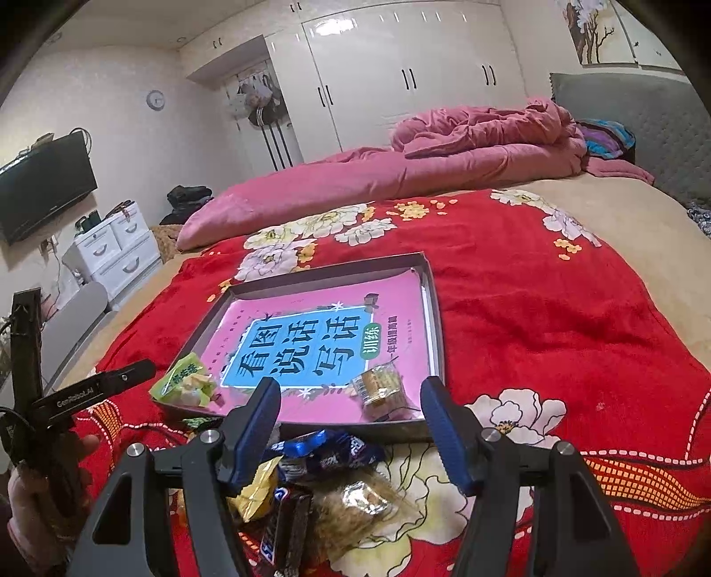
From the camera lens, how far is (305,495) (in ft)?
0.436

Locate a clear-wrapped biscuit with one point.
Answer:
(382, 386)

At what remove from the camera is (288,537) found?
4.64 inches

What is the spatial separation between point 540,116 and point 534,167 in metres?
0.208

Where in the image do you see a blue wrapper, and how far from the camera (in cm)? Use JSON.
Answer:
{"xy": [325, 451], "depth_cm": 14.2}

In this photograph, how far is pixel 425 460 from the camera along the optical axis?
6.47 inches

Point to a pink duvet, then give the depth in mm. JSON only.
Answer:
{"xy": [400, 178], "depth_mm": 622}

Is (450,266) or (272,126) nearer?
(450,266)

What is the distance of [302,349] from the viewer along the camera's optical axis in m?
0.287

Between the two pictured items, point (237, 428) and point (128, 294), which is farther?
point (128, 294)

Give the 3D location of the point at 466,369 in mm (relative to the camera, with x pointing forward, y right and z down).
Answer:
(213, 97, 50)

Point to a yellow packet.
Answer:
(260, 491)

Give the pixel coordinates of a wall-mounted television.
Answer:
[45,187]

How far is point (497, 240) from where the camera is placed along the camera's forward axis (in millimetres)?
337

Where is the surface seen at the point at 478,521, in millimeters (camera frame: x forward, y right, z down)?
(44, 29, 48)

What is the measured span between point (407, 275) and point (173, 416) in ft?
1.070

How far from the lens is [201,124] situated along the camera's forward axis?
2.117m

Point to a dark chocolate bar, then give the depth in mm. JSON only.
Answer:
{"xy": [287, 528], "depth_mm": 121}

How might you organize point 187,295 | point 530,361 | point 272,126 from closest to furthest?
point 530,361, point 187,295, point 272,126

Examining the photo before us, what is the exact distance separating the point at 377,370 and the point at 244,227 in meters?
0.649

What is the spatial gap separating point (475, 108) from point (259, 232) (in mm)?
835

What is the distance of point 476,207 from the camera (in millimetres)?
437

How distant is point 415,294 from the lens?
0.996 feet
